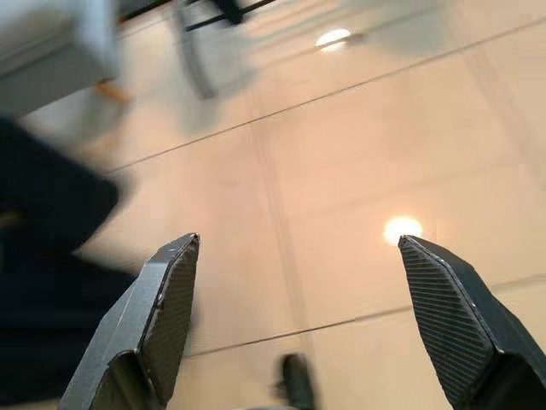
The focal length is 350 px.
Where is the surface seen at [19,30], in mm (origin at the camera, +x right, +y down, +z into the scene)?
(-579, -388, 798)

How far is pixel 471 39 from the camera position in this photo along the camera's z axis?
82.8 cm

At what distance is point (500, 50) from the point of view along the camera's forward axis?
806 millimetres

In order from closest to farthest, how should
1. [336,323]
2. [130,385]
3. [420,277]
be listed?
[130,385], [420,277], [336,323]

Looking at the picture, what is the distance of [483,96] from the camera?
2.601ft

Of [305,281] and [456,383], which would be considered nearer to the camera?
[456,383]

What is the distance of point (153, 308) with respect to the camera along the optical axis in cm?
7.4

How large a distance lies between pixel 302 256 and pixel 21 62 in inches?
32.77

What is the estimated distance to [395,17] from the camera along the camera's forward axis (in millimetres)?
903

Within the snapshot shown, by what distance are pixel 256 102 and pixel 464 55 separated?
52.7 centimetres

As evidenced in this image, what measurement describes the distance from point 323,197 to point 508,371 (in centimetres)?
75.5

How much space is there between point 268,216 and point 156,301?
0.77 metres

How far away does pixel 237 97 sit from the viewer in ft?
3.25

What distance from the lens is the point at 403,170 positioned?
0.79 meters

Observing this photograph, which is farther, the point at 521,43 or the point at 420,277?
the point at 521,43

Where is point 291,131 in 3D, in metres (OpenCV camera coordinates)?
(0.050, -0.174, 0.892)

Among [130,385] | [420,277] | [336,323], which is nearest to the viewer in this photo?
[130,385]

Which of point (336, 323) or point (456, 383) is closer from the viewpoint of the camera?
point (456, 383)

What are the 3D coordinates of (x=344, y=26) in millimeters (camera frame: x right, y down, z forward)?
(198, -472, 944)

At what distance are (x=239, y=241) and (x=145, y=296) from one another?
2.533 ft

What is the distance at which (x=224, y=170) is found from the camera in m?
0.92

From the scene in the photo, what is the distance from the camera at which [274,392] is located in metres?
0.72

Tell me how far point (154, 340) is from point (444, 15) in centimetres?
103.6
